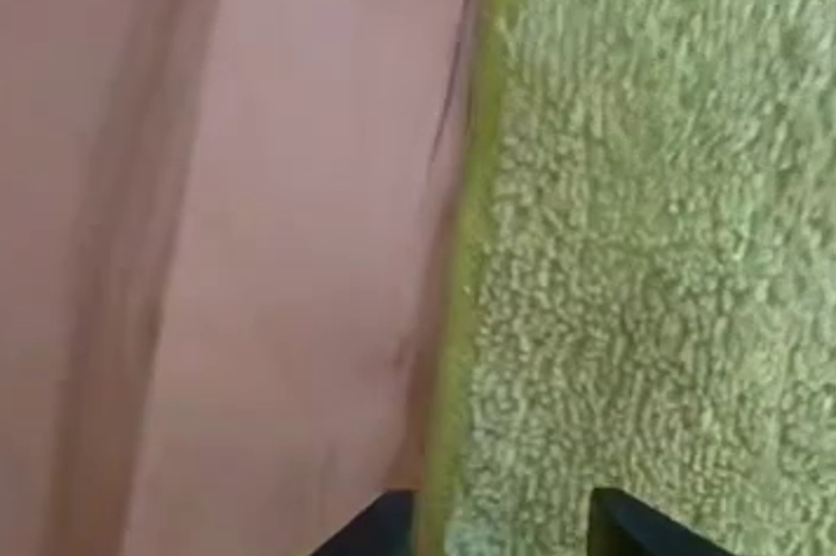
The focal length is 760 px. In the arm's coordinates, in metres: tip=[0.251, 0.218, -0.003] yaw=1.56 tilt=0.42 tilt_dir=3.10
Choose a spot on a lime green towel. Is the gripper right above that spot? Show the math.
Lime green towel: pixel (813, 275)
Where the gripper would land: (500, 515)
Offset right in the picture ~ 0.051 m
Offset up in the picture ~ 0.038 m
Picture right, in the arm's axes = (cos(yaw), sin(yaw)) = (cos(1.56), sin(1.56)) = (0.011, 1.000)
Picture up, in the arm's axes = (-sin(yaw), cos(yaw)) = (-1.000, 0.011)
Move = offset right * picture right + offset up * picture up = 0.051 * (0.011, 1.000) + 0.038 * (-1.000, 0.011) = (-0.037, 0.051) m
Goal = tip + move = (0.251, 0.218) + (-0.037, 0.051) = (0.214, 0.269) m
Length of the move = sqrt((-0.037)**2 + 0.051**2) = 0.063 m
Lined up (within 0.02 m)? 0.063 >= 0.02, so no
